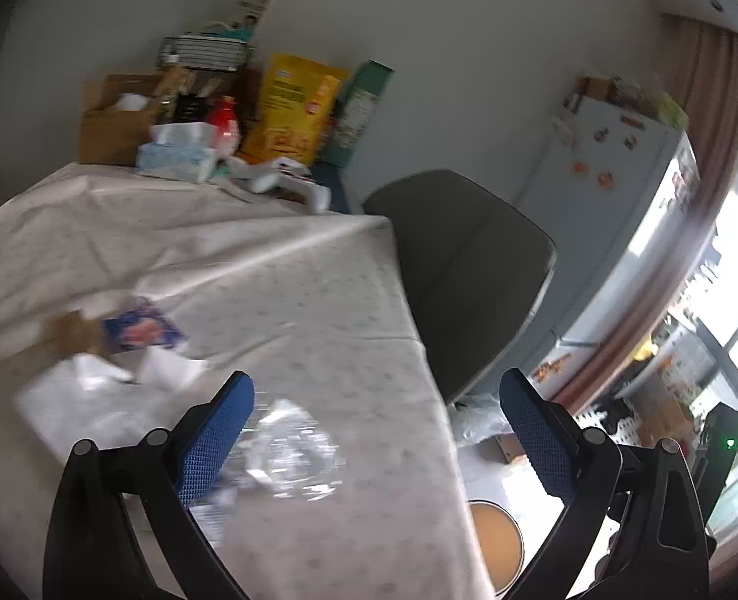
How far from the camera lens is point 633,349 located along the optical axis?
3.071 ft

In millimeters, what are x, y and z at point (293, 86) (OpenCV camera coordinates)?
(-188, -514, 603)

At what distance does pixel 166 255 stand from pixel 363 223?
34.1cm

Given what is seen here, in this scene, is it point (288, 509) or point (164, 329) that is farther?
point (164, 329)

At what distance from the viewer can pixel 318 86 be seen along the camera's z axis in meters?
0.610

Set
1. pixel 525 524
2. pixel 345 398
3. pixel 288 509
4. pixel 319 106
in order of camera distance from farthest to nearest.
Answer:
1. pixel 525 524
2. pixel 319 106
3. pixel 345 398
4. pixel 288 509

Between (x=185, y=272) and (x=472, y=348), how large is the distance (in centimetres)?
47.8

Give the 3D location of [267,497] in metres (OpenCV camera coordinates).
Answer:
(-0.070, 0.136, 0.171)

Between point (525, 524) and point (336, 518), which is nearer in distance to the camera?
point (336, 518)

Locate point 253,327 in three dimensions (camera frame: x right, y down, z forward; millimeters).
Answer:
(-113, 27, 287)

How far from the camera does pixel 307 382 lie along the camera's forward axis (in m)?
0.264

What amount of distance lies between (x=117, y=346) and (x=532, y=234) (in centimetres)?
67.7

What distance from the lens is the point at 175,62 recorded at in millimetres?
478

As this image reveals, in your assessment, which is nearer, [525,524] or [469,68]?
[469,68]

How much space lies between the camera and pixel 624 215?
0.694 metres

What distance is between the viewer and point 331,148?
2.767 feet

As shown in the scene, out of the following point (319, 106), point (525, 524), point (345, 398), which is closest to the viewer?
point (345, 398)

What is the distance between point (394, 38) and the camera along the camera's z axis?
70.5cm

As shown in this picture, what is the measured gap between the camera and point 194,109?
0.597 meters

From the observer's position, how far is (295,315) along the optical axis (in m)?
0.324

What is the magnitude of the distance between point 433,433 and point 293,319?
183 mm

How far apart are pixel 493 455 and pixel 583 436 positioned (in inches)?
52.95

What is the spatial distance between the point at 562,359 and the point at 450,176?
32.40 inches
